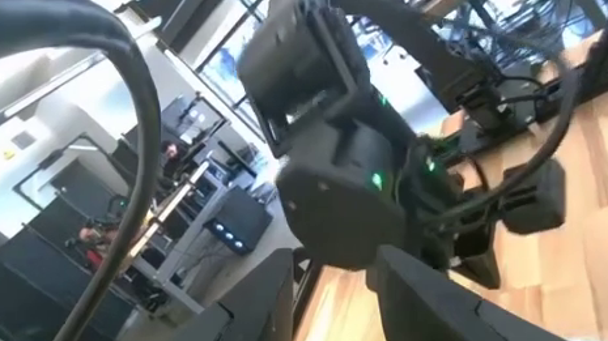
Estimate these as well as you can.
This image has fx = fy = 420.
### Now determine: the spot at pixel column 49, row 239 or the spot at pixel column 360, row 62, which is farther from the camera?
The spot at pixel column 49, row 239

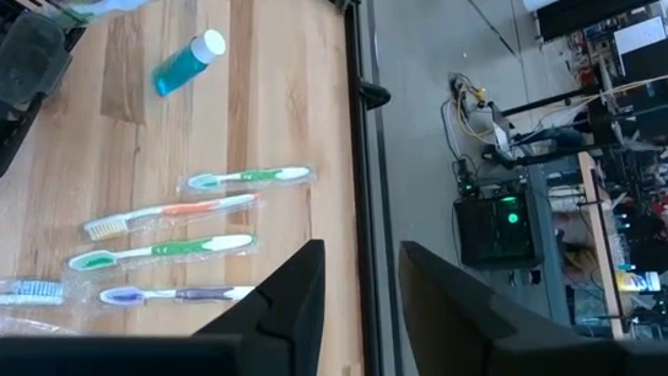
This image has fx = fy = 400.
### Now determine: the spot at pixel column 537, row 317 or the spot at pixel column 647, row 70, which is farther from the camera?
The spot at pixel column 647, row 70

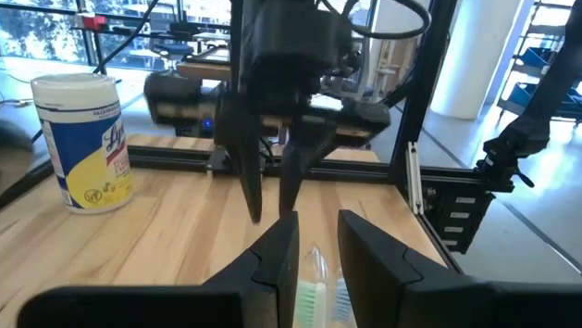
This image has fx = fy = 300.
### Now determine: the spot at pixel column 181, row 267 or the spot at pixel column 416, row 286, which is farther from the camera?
The spot at pixel column 181, row 267

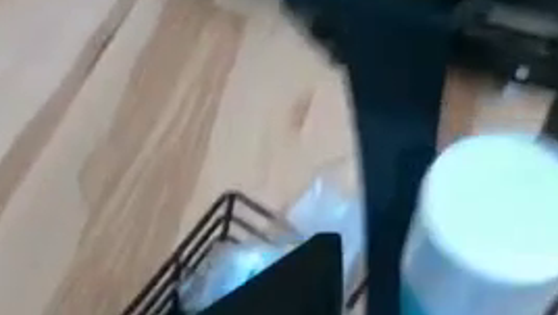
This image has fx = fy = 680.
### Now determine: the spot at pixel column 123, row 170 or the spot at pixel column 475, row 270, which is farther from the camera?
The spot at pixel column 123, row 170

